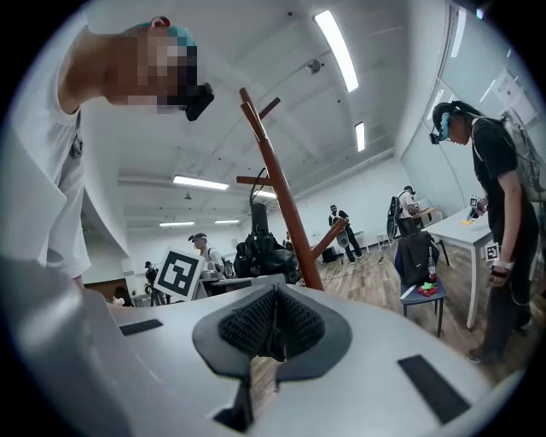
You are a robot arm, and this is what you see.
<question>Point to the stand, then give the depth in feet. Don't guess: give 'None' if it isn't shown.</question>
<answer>(x=277, y=188), 0.9 ft</answer>
